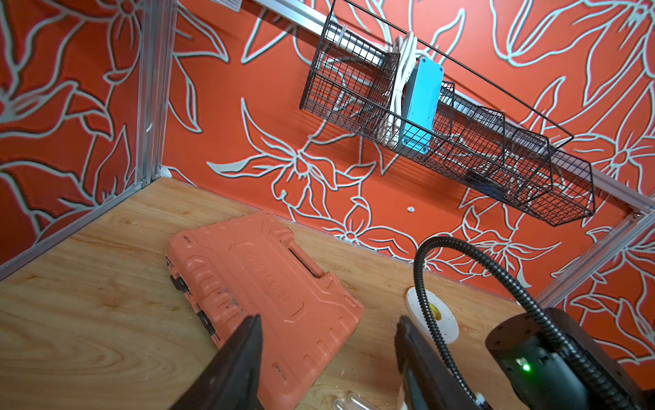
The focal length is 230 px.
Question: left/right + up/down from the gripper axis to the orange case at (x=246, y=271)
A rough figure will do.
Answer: 12 centimeters left; 15 centimeters down

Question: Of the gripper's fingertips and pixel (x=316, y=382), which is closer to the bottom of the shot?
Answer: pixel (x=316, y=382)

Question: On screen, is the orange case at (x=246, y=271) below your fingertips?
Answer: no

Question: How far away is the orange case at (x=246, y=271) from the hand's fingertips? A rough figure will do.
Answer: 27 centimeters

